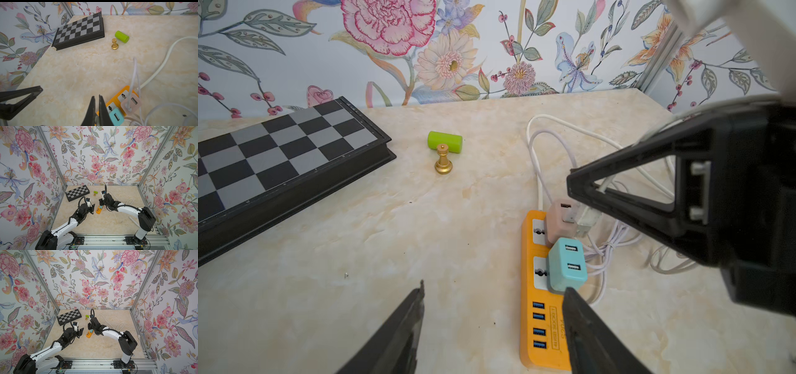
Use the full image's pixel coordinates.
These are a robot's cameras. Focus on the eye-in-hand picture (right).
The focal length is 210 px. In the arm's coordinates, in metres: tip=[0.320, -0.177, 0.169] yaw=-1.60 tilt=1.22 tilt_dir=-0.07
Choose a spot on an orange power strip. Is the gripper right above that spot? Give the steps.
Orange power strip: pixel (555, 327)
Spot straight below the gripper: (473, 349)
Gap right in the image ≈ 0.077 m
Gap up in the image ≈ 0.015 m
Image right, in the arm's axes = (cos(yaw), sin(yaw)) = (cos(-1.60), sin(-1.60)) = (-0.029, -1.000)
Image up, in the arm's axes = (-sin(yaw), cos(yaw)) = (1.000, -0.029)
Move = gap right * image right + gap up * image up = 0.077 * (-0.029, -1.000) + 0.015 * (1.000, -0.029) = (0.013, -0.077) m
Goal = tip + move = (0.320, -0.177) + (0.013, -0.077) = (0.333, -0.254) m
Distance to move = sqrt(0.013^2 + (-0.077)^2) = 0.078 m
Lined up (within 0.02 m)? 0.078 >= 0.02, so no
